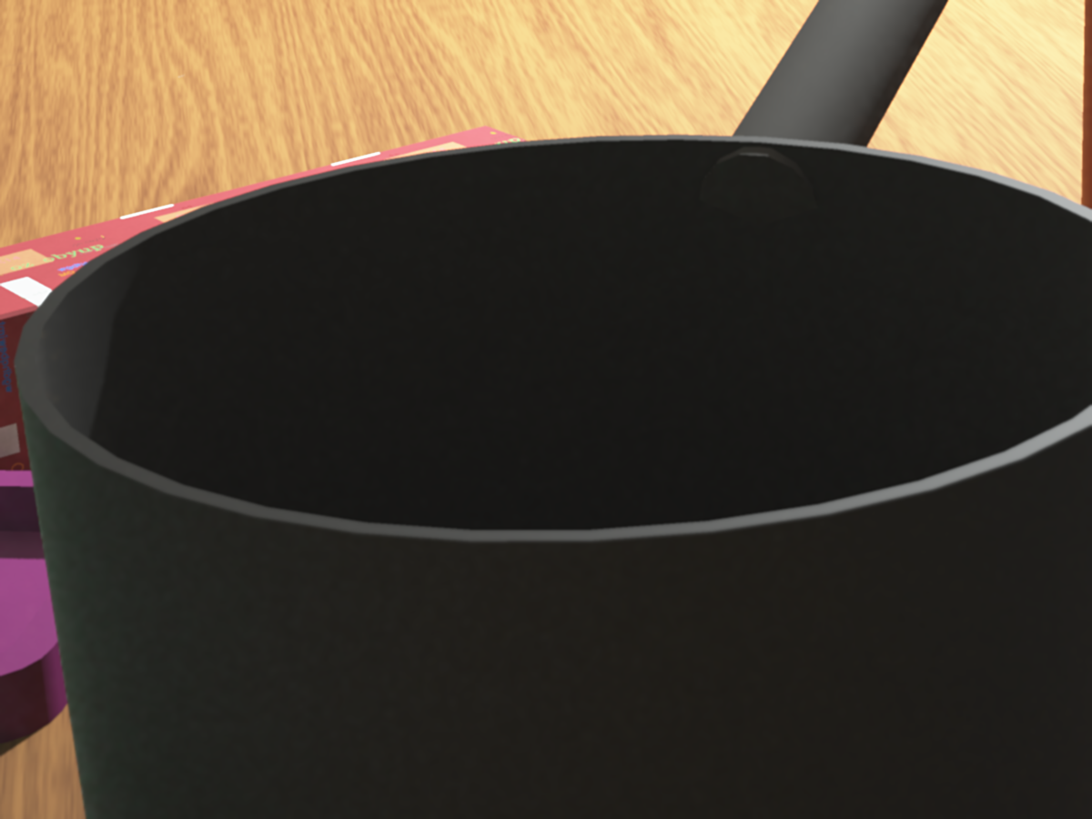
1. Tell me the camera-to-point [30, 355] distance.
17 inches
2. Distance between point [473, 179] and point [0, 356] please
6 inches
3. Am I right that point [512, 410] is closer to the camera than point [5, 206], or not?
Yes
